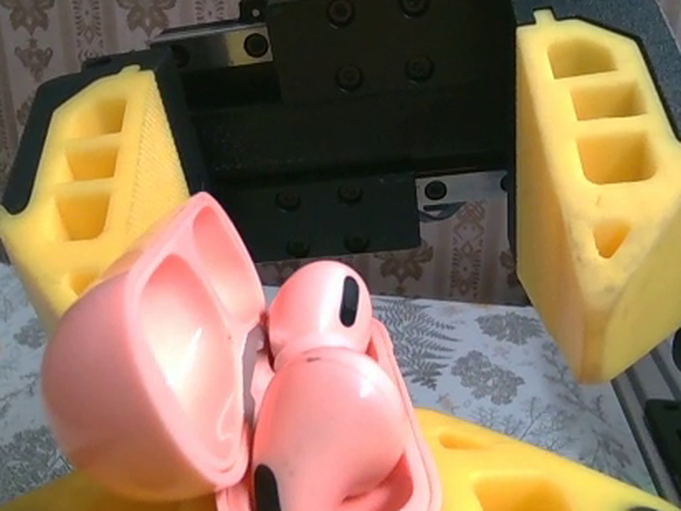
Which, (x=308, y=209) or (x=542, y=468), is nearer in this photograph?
(x=542, y=468)

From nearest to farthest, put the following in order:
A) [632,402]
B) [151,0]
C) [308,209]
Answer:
[308,209], [632,402], [151,0]

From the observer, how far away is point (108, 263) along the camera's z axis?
0.100 metres

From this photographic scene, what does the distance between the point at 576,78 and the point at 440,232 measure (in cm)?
60.8

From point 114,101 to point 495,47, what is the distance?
0.267 ft

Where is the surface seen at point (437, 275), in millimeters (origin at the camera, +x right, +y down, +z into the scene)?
(108, 21, 733)

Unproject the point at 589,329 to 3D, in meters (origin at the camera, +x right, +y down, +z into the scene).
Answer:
(0.033, 0.010, 0.088)

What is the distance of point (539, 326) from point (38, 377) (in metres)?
0.454

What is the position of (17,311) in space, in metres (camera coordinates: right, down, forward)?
(-0.323, 0.056, 0.634)

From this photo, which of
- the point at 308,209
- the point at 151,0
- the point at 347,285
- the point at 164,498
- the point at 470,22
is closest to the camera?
the point at 164,498

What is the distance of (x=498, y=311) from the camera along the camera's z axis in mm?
655

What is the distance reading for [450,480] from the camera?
2.76 inches

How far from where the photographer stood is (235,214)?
16.4cm

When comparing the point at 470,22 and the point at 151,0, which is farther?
the point at 151,0

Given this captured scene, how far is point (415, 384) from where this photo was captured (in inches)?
21.21

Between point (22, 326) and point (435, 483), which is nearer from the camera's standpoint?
point (435, 483)

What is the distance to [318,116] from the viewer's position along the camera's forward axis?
15.2 centimetres

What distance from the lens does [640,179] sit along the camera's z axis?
10.4cm

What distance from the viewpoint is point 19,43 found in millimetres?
696

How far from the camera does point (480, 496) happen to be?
0.234ft

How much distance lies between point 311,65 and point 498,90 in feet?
0.141

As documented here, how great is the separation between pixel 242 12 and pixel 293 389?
0.113 metres

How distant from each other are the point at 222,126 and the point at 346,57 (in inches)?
1.38
